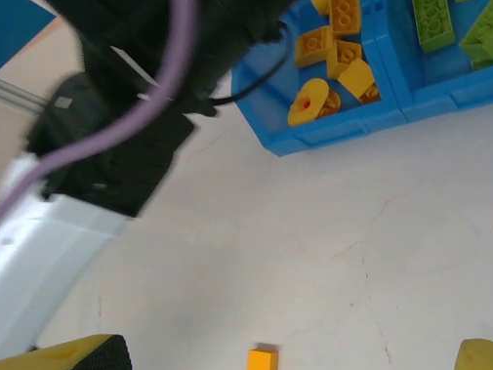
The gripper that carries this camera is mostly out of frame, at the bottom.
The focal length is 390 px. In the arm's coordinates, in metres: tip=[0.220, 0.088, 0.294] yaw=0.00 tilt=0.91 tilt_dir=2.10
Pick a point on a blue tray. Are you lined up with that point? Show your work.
Blue tray: at (457, 88)
Going straight down, the gripper lands at: (470, 337)
Offset right in the picture: about 0.021 m, after correcting for the viewing angle (in raw pixels, the point is left of the landing spot)
Offset up in the picture: about 0.200 m
Picture right, in the arm's axes = (cos(yaw), sin(yaw)) = (cos(0.00), sin(0.00)) = (1.000, 0.000)
Picture up, in the arm's axes = (-sin(yaw), cos(yaw)) = (0.000, 1.000)
Move = offset right * picture right + offset up * picture up = 0.021 * (1.000, 0.000) + 0.200 * (0.000, 1.000) = (0.021, 0.200) m
New position = tip + move = (0.220, 0.088) + (0.021, 0.200) = (0.241, 0.288) m
Distance to move = sqrt(0.021^2 + 0.200^2) = 0.201 m
Lined up (within 0.02 m)? 0.201 >= 0.02, so no
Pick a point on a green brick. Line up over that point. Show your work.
Green brick: at (433, 21)
Going straight down, the gripper lands at: (470, 337)
Offset right in the picture: about 0.006 m, after correcting for the viewing angle (in raw pixels, the point is left of the landing spot)
Offset up in the picture: about 0.297 m
Picture right, in the arm's axes = (cos(yaw), sin(yaw)) = (cos(0.00), sin(0.00)) = (1.000, 0.000)
Picture up, in the arm's axes = (-sin(yaw), cos(yaw)) = (0.000, 1.000)
Move = offset right * picture right + offset up * picture up = 0.006 * (1.000, 0.000) + 0.297 * (0.000, 1.000) = (0.006, 0.297) m
New position = tip + move = (0.220, 0.088) + (0.006, 0.297) = (0.226, 0.385) m
Distance to move = sqrt(0.006^2 + 0.297^2) = 0.297 m
Lined up before the move (within 0.02 m)? 0.297 >= 0.02, so no
